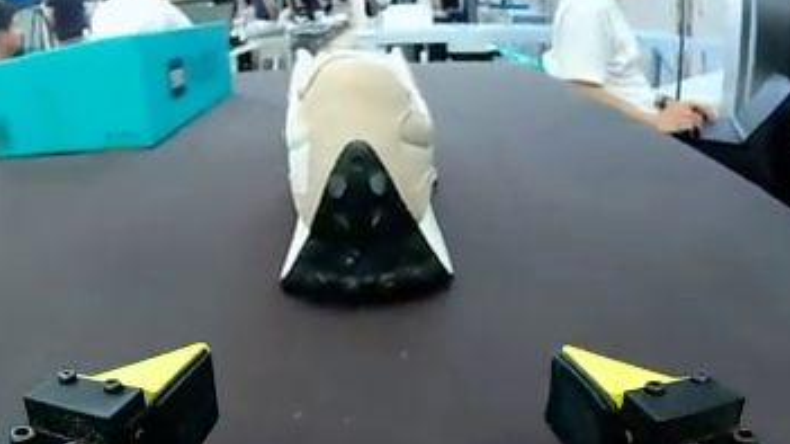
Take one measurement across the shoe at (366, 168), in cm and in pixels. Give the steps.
Physical span ≈ 12.6 cm
Endpoints: (366, 52), (366, 303)
Span in pixels = 303 - 52 = 251 px
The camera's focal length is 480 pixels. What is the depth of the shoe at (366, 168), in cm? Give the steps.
Distance = focal length · physical span / span in pixels = 480 · 12.6 / 251 = 24.1 cm
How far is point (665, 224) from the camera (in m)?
0.309
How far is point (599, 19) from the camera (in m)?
1.168
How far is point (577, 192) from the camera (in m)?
0.371
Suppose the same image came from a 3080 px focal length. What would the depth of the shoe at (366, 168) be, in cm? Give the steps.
Distance = focal length · physical span / span in pixels = 3080 · 12.6 / 251 = 154.6 cm
